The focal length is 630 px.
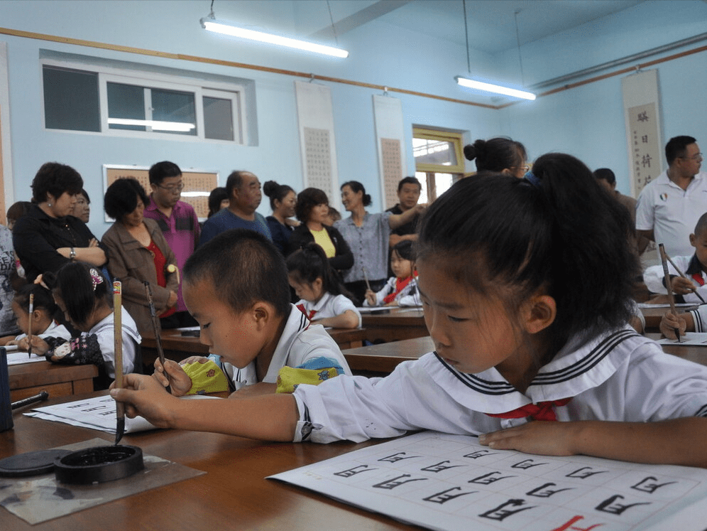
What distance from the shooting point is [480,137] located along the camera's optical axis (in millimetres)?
8414

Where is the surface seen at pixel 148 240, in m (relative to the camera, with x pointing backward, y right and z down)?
(-3.41, -1.11, -0.14)

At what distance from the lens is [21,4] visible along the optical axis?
4538 millimetres

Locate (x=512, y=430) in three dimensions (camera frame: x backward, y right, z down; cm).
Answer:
(-77, 19, 20)

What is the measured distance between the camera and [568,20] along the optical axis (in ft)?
25.0

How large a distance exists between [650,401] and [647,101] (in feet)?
23.9

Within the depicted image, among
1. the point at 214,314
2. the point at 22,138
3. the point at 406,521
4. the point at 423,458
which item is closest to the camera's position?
the point at 406,521

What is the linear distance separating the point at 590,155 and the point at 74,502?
7860 mm

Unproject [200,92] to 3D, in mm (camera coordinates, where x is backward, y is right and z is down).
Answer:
(-5654, -1378, -1553)

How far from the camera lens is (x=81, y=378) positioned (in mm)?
1876

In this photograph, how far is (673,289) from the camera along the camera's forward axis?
263 cm

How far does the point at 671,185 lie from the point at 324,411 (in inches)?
165

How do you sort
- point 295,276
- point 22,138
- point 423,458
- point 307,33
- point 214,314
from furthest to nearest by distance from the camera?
point 307,33 → point 22,138 → point 295,276 → point 214,314 → point 423,458

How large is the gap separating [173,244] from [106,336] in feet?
5.91

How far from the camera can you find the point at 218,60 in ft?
18.4

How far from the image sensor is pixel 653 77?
7.05 metres

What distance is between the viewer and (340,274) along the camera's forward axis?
14.3ft

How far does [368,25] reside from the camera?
22.9ft

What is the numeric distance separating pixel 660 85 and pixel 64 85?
6047mm

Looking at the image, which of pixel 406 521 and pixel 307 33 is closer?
pixel 406 521

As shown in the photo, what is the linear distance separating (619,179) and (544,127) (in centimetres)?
125

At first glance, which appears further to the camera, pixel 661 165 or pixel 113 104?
pixel 661 165

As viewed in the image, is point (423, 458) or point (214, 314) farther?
point (214, 314)
